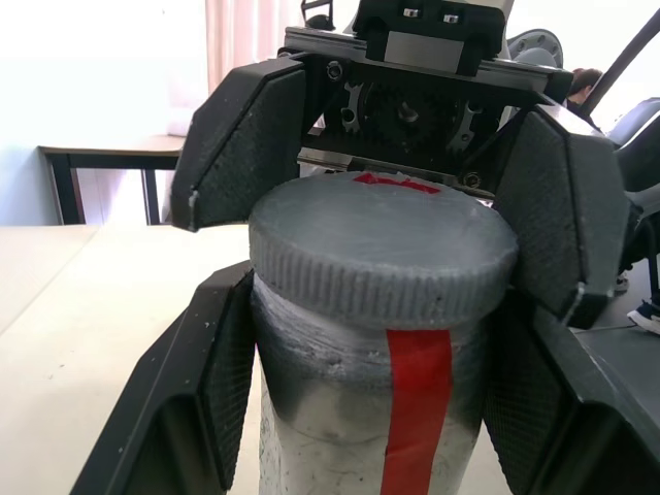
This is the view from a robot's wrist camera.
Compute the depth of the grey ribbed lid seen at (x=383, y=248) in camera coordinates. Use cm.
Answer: 6.4 centimetres
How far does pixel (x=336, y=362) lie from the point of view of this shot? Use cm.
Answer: 6.7 centimetres
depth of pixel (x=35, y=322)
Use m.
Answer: 0.364 metres
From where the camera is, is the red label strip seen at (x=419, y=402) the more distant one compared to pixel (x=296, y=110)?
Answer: No
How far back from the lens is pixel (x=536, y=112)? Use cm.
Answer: 8.0 centimetres
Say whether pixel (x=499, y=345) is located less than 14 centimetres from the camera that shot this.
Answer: Yes
